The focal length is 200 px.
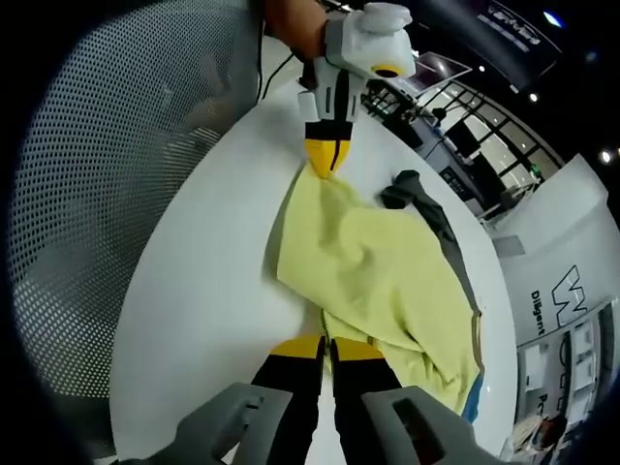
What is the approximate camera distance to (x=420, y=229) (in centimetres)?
28.5

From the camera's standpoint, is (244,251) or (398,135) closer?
(244,251)

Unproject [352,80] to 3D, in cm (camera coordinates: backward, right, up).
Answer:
(-16.3, 3.2, 16.8)

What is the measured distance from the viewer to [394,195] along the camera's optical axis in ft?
0.893

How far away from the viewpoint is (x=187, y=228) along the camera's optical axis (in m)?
0.124

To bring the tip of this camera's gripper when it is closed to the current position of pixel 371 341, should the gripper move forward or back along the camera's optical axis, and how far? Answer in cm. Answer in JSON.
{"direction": "forward", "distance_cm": 2.8}

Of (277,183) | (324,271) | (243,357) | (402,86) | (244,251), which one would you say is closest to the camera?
(243,357)

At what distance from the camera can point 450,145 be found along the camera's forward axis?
216.8 centimetres

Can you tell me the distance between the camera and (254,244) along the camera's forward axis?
0.485 feet

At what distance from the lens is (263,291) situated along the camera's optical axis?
135 mm

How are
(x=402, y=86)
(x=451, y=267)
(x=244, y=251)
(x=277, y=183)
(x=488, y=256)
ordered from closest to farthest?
(x=244, y=251)
(x=277, y=183)
(x=451, y=267)
(x=402, y=86)
(x=488, y=256)

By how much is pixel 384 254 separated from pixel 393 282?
3.1cm

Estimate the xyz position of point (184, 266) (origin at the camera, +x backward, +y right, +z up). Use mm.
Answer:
(-112, -89, -16)

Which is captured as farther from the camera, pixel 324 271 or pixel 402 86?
pixel 402 86

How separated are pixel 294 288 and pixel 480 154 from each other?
13.757ft

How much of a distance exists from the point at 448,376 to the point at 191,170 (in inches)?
14.04

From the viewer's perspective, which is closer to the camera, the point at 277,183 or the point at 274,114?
the point at 277,183

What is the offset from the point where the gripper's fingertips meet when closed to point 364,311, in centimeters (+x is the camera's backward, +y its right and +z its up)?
(-3.0, 2.4, -0.1)

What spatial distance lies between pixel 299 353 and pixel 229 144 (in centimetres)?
19.7

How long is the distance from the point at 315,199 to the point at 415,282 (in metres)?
0.146

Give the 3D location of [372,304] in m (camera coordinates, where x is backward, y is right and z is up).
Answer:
(-0.163, 0.043, -0.052)

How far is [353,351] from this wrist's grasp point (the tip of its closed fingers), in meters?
0.036

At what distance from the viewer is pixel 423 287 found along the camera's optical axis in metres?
0.226

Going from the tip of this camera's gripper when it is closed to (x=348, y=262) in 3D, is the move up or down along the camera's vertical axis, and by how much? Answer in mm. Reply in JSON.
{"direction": "up", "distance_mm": 38}

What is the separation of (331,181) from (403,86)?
0.526 m

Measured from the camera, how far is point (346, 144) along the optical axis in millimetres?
209

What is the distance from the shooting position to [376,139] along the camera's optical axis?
410mm
